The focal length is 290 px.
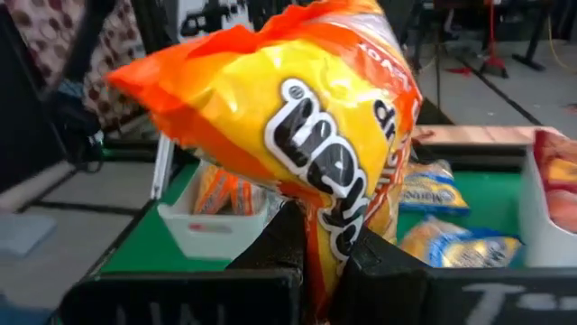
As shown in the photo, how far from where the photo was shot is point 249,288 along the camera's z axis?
3.5 centimetres

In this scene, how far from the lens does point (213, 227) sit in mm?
341

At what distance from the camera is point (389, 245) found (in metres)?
0.07

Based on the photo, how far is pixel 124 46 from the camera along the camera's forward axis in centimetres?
247.1

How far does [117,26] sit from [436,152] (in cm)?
266.7

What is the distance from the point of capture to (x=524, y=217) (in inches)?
14.79

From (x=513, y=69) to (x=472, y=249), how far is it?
3971 mm

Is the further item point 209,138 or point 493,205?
point 493,205

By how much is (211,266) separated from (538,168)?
44.0 cm

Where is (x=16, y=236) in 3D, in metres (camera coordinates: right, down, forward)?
(-0.518, 0.141, 0.559)

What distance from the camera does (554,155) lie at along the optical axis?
0.38 meters

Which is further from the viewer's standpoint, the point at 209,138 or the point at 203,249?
the point at 203,249

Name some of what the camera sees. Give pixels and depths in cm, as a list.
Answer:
- orange-and-yellow packet (329, 225): 6.8 cm

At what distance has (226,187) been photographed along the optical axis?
39.8 centimetres

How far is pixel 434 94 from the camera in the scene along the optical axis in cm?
286.6

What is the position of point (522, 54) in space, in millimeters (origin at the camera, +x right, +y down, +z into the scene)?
(2823, -1302, 3523)

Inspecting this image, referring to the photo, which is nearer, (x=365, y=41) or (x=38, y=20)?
(x=365, y=41)

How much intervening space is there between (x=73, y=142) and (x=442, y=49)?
4040mm
